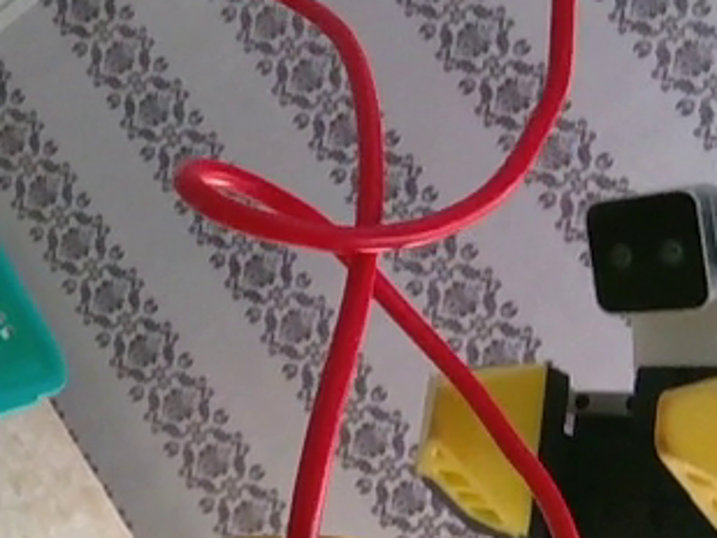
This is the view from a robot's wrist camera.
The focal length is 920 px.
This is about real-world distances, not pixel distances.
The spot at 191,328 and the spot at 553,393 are 55.5 cm apart.
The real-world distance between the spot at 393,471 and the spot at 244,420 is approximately 13.9 cm.
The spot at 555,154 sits 78.5 cm from the camera.
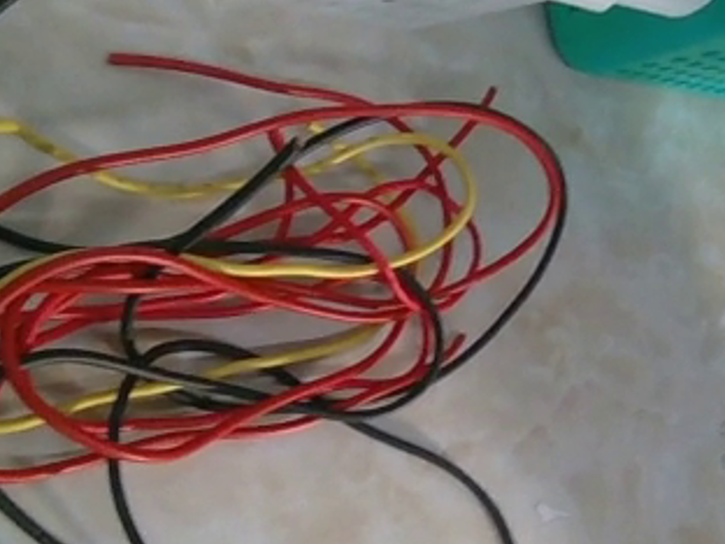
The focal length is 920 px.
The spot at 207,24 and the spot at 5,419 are 13.3 cm apart.
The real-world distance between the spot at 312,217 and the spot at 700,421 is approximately 20.2 cm.
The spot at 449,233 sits 28.1 cm from the camera.
